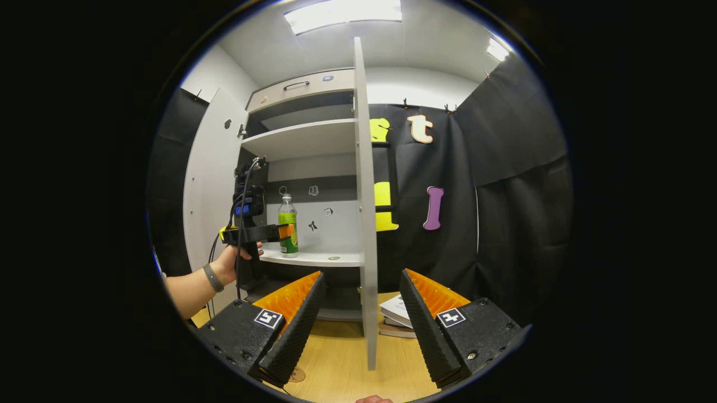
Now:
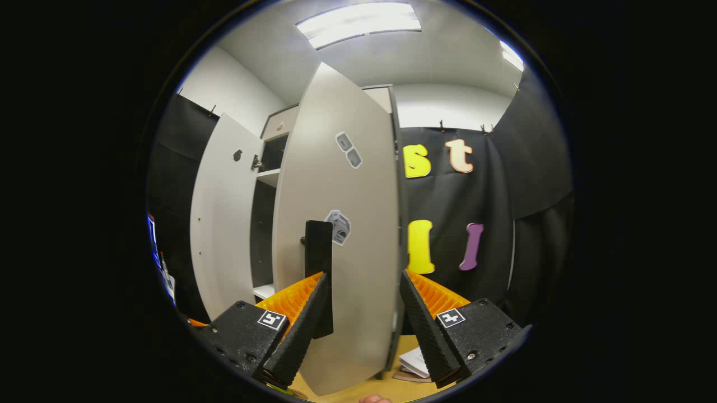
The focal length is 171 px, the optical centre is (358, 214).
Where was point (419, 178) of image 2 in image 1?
[382, 147]
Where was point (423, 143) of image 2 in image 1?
[386, 117]
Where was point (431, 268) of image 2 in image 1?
[395, 226]
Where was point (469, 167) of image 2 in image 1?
[429, 138]
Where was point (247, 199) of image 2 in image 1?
[233, 164]
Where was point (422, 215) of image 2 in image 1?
[384, 177]
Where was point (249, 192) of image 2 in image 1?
[235, 158]
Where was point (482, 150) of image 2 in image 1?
[444, 126]
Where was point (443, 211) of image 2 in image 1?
[403, 175]
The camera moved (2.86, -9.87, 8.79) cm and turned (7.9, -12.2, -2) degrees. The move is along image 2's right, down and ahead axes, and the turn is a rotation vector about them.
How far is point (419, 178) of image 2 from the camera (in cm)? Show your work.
In image 1: (382, 147)
Lens distortion: too large to triangulate
Depth ≈ 80.0 cm
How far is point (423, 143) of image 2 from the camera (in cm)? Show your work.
In image 1: (386, 117)
Lens distortion: too large to triangulate
Depth ≈ 82.1 cm
